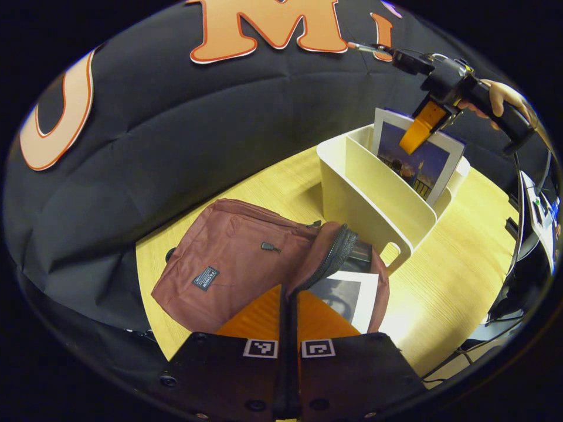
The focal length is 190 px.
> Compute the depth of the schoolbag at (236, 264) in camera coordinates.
Close to 32.5 cm.
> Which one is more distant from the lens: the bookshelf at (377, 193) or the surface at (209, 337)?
The bookshelf at (377, 193), I'd say.
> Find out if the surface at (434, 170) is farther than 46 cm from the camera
no
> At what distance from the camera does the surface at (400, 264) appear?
About 25.6 cm.
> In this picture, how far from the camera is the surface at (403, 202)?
The surface at (403, 202) sits about 29.9 cm away.
